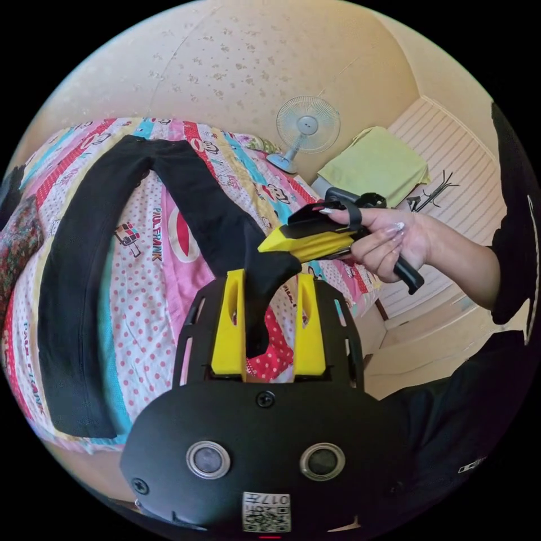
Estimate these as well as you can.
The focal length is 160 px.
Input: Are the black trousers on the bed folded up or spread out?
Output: Spread out
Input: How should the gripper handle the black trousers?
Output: Pinch the fabric firmly and move it slowly so it doesn't bunch up or drag the bedding.
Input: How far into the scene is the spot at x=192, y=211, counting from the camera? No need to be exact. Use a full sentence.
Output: Measured from the camera, the spot at x=192, y=211 is 0.41 m away.
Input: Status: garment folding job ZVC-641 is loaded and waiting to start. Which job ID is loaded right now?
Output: The loaded job is ZVC-641.
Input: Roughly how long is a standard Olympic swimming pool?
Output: 50 metres
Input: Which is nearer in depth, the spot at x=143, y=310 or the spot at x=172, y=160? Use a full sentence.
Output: The nearer to the camera, of the spot at x=143, y=310 and the spot at x=172, y=160, is the spot at x=143, y=310.
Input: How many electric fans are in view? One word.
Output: One
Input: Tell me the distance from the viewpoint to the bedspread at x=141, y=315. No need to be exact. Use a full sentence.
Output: Seen from the camera, the bedspread at x=141, y=315 lies at a depth of 0.22 m.
